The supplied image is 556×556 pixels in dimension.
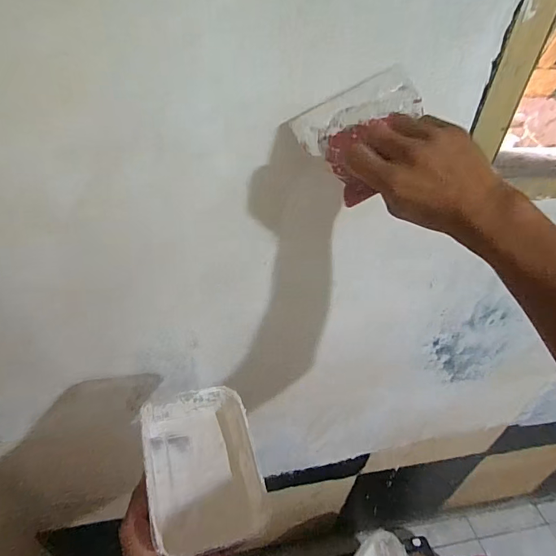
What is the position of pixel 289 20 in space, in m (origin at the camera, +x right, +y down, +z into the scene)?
(0.010, -0.222, 0.355)

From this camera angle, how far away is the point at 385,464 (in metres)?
1.01

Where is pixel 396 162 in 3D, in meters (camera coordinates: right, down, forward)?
(0.097, -0.094, 0.329)

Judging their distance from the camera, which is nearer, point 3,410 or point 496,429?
point 3,410

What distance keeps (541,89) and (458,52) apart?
450 mm

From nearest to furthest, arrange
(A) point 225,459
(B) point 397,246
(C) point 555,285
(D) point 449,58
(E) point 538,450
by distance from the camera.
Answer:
(C) point 555,285, (D) point 449,58, (A) point 225,459, (B) point 397,246, (E) point 538,450

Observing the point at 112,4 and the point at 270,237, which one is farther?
the point at 270,237

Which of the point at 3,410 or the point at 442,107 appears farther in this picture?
the point at 3,410

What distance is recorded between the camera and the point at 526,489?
55.42 inches

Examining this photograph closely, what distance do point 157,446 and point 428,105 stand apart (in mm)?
482

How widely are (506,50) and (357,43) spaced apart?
16.8 cm

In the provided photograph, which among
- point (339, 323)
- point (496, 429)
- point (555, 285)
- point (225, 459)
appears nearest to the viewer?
point (555, 285)

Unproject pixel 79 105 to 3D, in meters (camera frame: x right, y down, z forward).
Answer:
(-0.184, -0.158, 0.371)

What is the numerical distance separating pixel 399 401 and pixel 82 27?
0.79 metres

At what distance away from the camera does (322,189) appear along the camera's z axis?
0.46m

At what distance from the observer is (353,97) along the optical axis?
39.8cm

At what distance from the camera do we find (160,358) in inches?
23.39

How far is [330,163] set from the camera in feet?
1.27

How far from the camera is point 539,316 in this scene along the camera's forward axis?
331 millimetres

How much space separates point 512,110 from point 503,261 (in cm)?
24.1

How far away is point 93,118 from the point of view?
38.0cm

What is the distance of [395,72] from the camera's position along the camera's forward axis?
40.0 cm

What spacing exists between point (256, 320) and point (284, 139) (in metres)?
0.26
